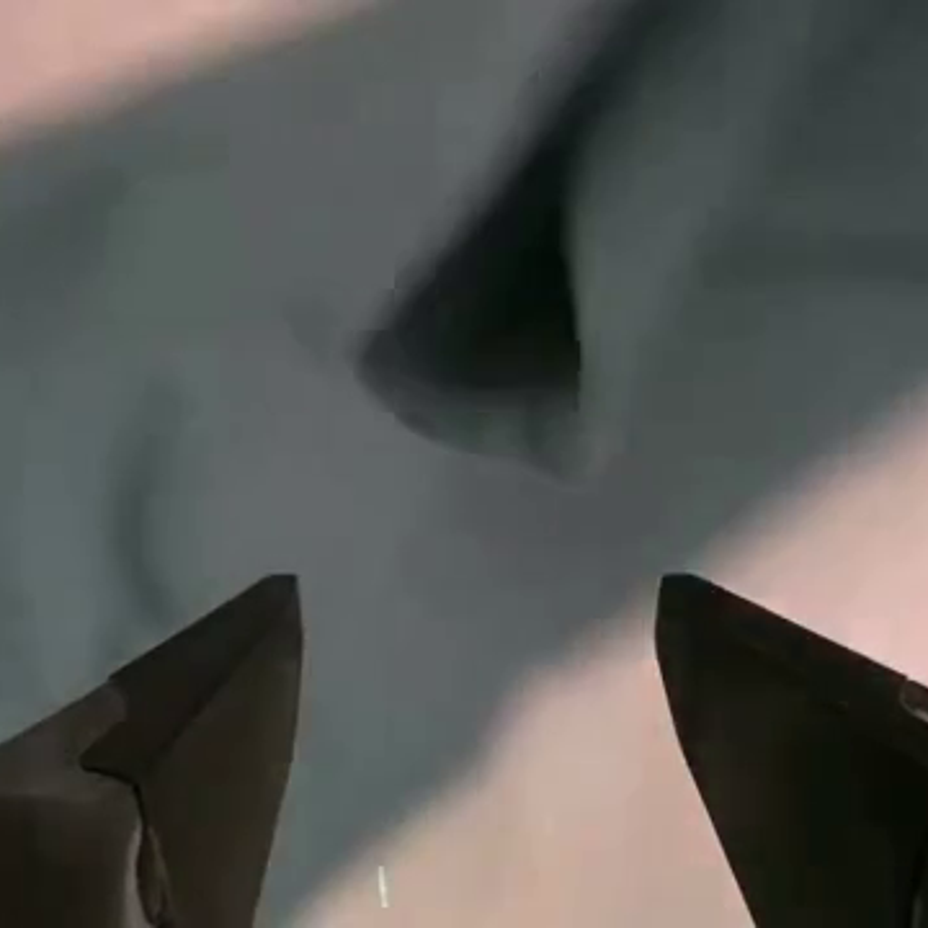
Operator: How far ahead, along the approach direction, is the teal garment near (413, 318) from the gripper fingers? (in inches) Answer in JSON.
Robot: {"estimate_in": 6.1}
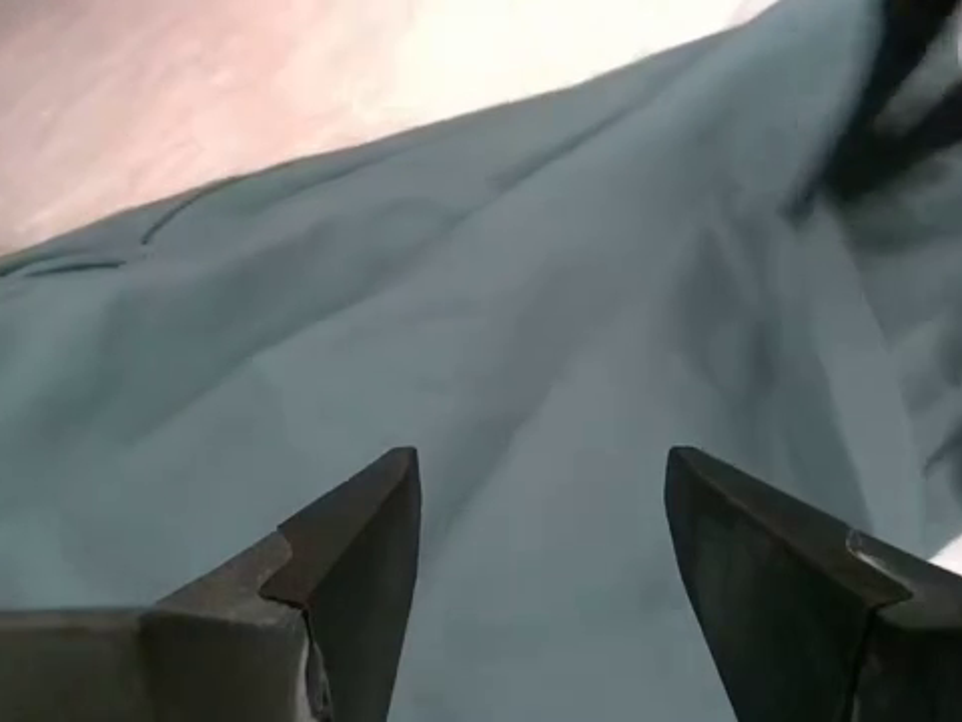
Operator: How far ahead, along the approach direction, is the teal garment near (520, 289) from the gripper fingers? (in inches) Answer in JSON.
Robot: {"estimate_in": 5.5}
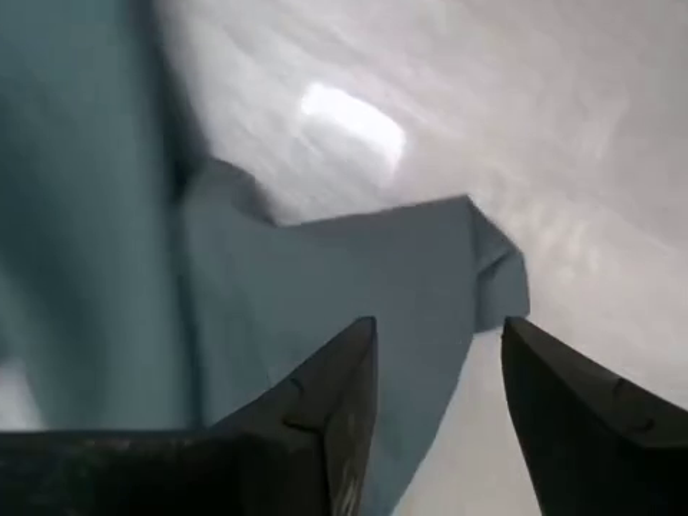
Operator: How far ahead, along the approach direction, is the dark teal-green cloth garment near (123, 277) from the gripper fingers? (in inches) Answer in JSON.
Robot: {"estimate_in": 4.2}
